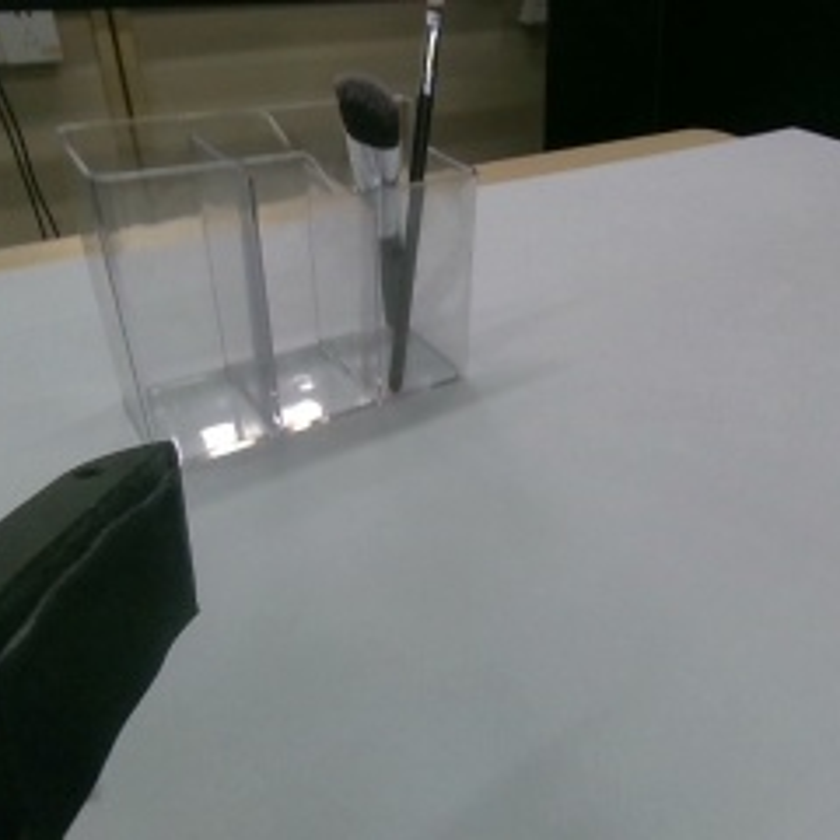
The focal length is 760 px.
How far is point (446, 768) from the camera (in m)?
0.176
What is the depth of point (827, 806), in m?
0.172
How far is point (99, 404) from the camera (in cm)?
29.1
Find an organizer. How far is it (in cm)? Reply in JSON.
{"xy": [239, 267], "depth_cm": 23.5}
